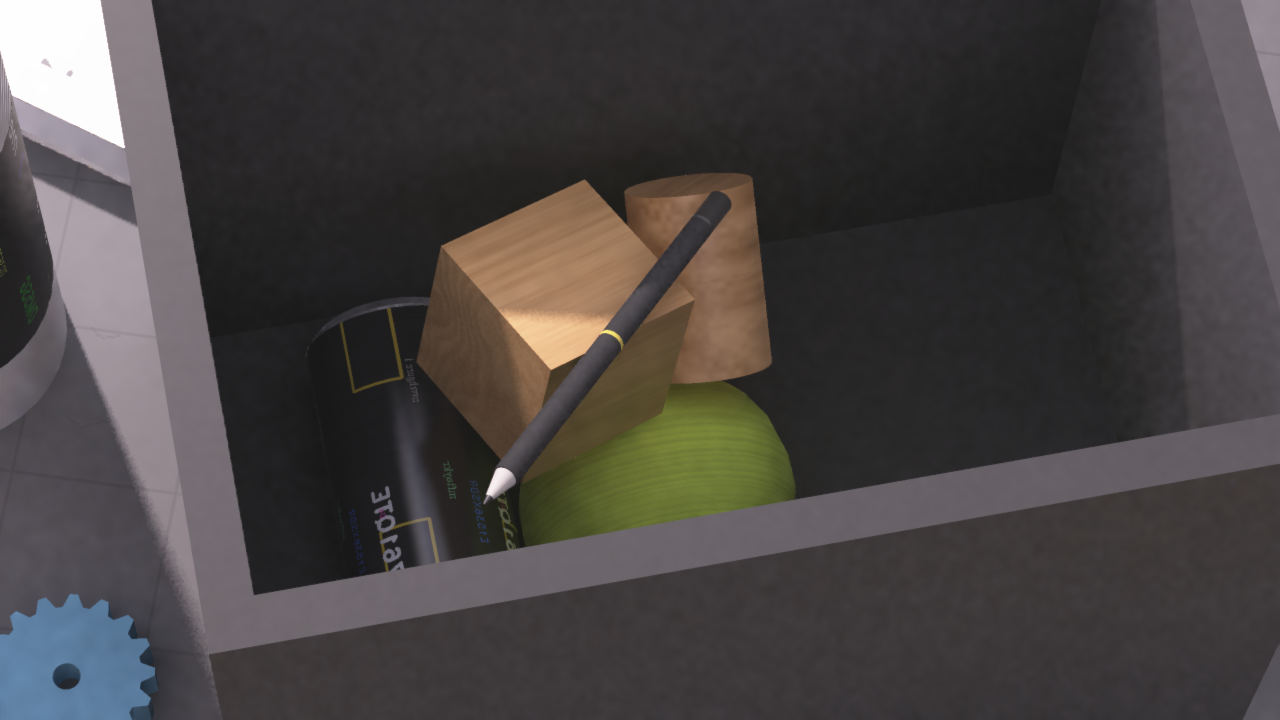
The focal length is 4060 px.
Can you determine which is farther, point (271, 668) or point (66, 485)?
point (66, 485)

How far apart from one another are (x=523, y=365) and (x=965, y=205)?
0.225m

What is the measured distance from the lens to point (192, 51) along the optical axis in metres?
1.113

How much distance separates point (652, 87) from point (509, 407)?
0.109 metres

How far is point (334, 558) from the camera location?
1.251 m

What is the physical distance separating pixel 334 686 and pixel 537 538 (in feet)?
0.538

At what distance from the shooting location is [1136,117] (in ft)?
3.852

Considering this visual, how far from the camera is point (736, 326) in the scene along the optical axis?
1178 millimetres

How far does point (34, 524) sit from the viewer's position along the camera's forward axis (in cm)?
125.7

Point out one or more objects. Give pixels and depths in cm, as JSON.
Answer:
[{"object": "cube", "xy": [544, 322], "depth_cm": 113.1}, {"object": "pen", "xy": [607, 345], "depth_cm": 111.6}]

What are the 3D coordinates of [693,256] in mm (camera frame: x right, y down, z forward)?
(15, -29, 1150)

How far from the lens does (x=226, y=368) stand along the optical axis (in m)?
1.276

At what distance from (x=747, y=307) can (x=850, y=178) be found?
103 mm

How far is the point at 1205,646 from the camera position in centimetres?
115.8

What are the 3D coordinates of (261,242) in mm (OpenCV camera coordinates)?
(-114, -35, 1227)

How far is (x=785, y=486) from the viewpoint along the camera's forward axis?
1.202 metres

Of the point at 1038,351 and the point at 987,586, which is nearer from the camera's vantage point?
the point at 987,586
